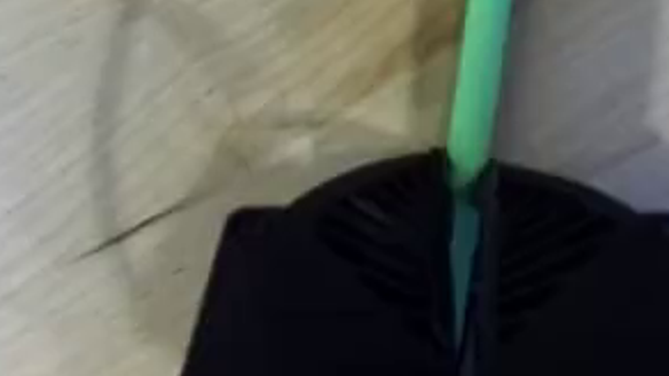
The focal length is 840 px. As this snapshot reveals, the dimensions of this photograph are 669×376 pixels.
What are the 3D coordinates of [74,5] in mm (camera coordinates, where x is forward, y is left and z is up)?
(218, 64, 46)

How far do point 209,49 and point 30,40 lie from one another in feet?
0.148

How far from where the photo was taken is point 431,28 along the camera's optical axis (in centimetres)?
20.4

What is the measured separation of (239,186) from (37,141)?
53mm

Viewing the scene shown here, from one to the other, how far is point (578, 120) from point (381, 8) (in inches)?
2.23

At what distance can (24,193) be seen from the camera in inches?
9.06

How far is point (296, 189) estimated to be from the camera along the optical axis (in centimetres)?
21.9

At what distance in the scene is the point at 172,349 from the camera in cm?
23.3

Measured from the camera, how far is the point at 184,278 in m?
0.228

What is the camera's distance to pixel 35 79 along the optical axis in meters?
0.223

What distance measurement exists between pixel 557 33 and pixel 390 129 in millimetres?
48

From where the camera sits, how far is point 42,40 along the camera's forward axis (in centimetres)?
22.1

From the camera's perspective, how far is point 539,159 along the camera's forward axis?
0.207 metres

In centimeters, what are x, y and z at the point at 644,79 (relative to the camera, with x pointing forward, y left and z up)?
(19.9, -7.7, 2.7)

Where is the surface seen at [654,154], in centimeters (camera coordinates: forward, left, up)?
(20.2, -8.0, 0.8)

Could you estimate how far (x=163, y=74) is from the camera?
21.8 centimetres

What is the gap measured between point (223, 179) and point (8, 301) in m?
0.066

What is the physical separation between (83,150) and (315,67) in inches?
2.48
